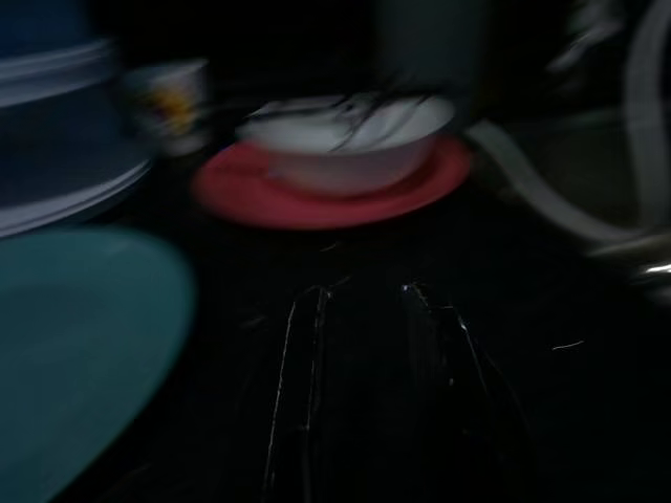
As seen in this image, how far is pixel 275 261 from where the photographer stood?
0.896 ft

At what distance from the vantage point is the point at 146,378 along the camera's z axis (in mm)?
184

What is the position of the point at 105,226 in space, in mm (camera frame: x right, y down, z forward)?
(-181, -18, 332)

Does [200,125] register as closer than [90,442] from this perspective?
No

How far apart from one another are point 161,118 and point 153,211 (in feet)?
0.470

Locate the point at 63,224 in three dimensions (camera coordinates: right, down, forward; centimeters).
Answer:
(-21.6, -2.0, 33.5)

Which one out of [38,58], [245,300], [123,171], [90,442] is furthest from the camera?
[123,171]

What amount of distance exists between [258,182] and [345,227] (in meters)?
0.105

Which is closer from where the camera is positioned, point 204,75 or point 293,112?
point 293,112

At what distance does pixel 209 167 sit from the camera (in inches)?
14.81

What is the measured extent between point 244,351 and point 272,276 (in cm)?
6.2

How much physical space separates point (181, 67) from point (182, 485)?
41.8 centimetres

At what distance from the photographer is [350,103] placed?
39.6 cm

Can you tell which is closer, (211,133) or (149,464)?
(149,464)

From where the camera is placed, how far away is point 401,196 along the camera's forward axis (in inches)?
13.05

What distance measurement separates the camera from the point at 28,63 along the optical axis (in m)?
0.301

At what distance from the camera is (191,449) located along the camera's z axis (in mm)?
165

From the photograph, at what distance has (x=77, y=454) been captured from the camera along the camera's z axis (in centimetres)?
15.4

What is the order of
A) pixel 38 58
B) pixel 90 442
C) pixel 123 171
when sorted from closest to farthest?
pixel 90 442 → pixel 38 58 → pixel 123 171

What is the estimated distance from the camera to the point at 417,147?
311 millimetres

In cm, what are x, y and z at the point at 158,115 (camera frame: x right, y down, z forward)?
(-18.4, -13.8, 43.8)

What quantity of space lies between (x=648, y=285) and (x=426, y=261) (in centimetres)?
12.3

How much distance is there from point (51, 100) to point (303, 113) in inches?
7.50
